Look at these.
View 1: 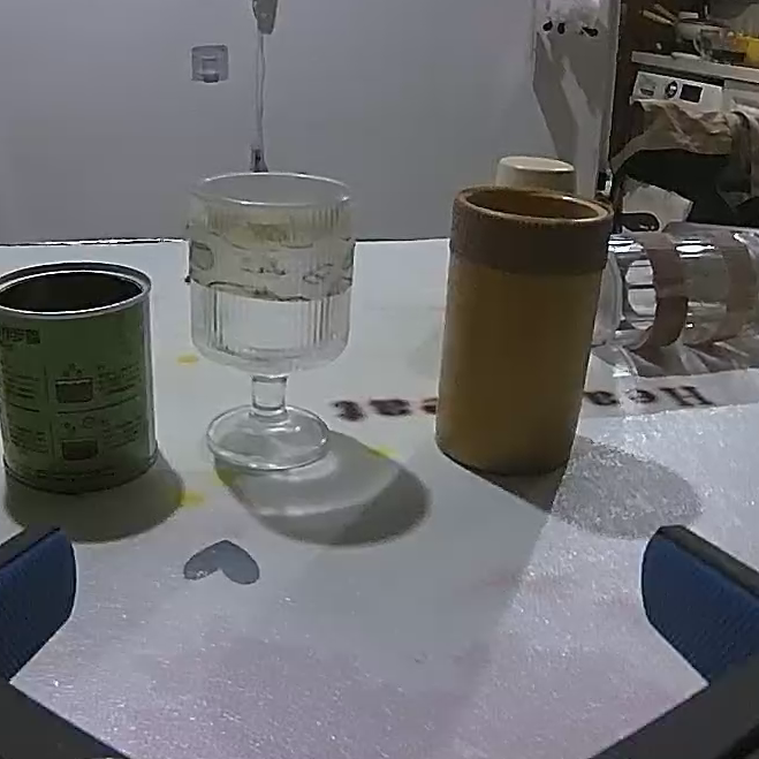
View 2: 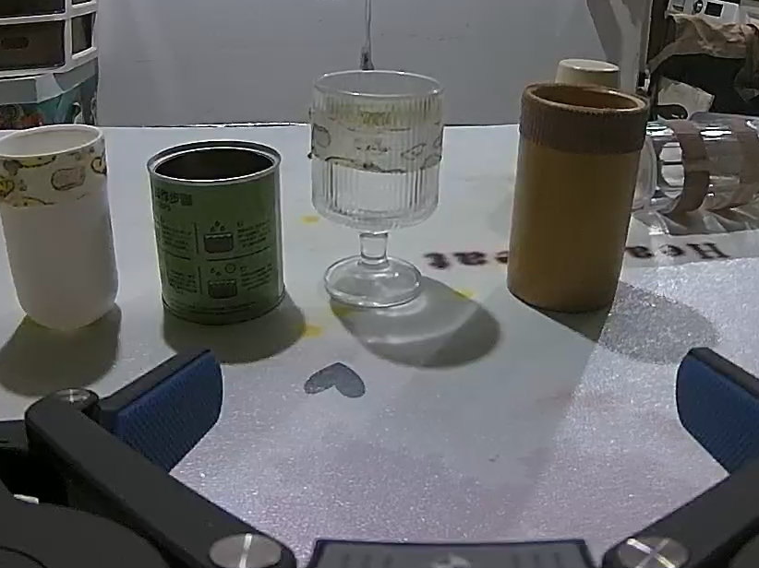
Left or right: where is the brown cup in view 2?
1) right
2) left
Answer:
1) right
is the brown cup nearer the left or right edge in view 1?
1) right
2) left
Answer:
1) right
